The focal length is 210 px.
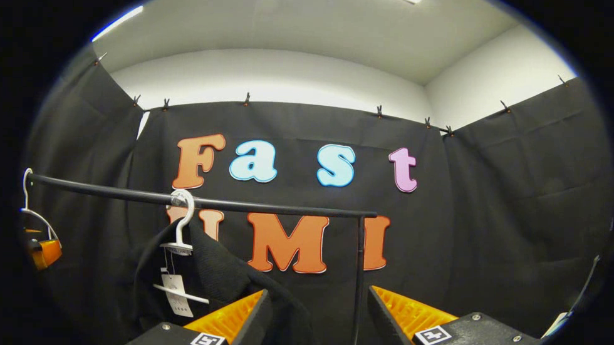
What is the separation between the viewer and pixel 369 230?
0.95m

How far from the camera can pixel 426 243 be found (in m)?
0.96

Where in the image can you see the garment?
(238, 292)

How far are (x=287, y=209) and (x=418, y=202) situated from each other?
3.170 feet

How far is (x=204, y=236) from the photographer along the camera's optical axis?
0.25m

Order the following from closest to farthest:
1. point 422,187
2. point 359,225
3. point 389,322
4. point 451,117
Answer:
1. point 389,322
2. point 359,225
3. point 422,187
4. point 451,117

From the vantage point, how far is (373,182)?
103.8 cm

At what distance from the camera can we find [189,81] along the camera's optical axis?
126.3 centimetres

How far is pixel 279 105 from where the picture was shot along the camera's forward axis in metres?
1.15

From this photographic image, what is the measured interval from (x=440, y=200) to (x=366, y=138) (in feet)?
2.16

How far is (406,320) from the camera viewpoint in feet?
0.25

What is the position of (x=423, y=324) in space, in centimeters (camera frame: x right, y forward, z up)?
(6.7, 6.7, -9.6)

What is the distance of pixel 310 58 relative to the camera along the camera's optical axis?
1.72m

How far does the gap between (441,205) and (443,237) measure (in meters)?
0.23

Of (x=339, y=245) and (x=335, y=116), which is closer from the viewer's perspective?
(x=339, y=245)

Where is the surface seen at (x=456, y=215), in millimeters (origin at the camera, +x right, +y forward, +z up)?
(986, 1021, -289)

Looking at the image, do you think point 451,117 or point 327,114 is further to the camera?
point 451,117

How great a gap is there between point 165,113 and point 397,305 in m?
1.49
